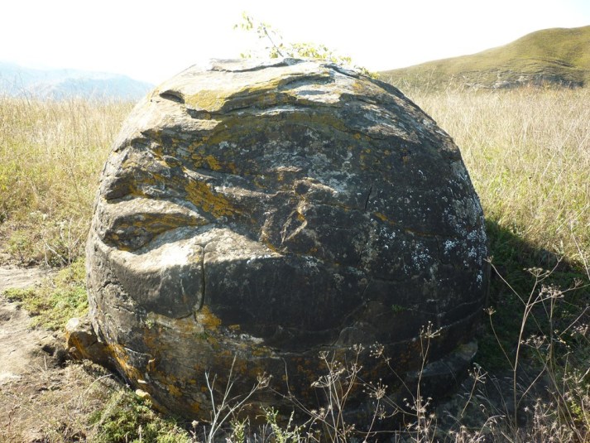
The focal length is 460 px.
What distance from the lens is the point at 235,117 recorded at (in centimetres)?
291

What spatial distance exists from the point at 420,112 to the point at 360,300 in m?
1.59

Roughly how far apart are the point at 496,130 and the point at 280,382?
5503 mm

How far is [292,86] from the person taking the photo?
3.06 metres

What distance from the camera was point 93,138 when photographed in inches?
304

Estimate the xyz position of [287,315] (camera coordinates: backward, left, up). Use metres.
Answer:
(-2.56, 0.04, -0.53)

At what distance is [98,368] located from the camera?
3.29 metres

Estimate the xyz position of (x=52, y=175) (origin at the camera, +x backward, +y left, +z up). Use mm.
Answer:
(-6410, 3386, 636)

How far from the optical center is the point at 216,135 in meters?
2.90

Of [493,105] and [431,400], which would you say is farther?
[493,105]

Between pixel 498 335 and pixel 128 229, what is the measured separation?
2.84m

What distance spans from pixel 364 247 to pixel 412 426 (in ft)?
3.96

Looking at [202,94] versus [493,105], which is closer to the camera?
[202,94]

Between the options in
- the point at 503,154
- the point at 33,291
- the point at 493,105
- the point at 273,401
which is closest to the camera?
the point at 273,401

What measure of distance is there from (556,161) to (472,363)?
327cm

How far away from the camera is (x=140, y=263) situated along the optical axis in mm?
2777

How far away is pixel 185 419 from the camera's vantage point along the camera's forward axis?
290 centimetres

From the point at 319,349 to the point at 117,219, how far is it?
151 cm

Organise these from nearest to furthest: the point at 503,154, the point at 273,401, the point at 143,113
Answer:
the point at 273,401
the point at 143,113
the point at 503,154

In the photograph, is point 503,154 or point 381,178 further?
point 503,154

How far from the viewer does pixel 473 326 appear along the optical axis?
3137 mm

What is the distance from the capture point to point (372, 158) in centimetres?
283

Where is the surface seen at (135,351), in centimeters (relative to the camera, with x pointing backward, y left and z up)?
(-289, 100, -82)
